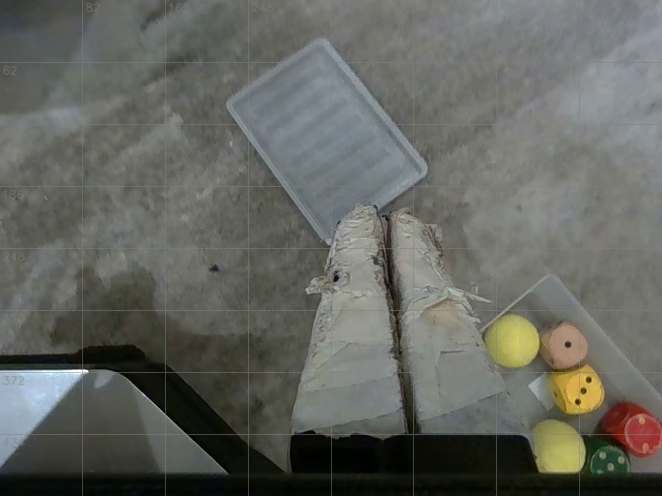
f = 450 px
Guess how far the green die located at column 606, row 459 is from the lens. 50.1 centimeters
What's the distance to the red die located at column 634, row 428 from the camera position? 50.4 centimeters
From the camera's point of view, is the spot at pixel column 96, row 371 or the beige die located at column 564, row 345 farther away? The beige die located at column 564, row 345
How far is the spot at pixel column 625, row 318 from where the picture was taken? 57.2 centimeters
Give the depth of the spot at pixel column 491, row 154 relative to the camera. 62.3 centimeters
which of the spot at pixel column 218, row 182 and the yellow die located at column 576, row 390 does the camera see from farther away The spot at pixel column 218, row 182
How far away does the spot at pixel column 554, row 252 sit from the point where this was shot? 59.4 centimeters
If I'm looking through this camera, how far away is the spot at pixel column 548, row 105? 62.8 centimeters
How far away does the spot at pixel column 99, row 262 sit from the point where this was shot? 64.9 centimeters
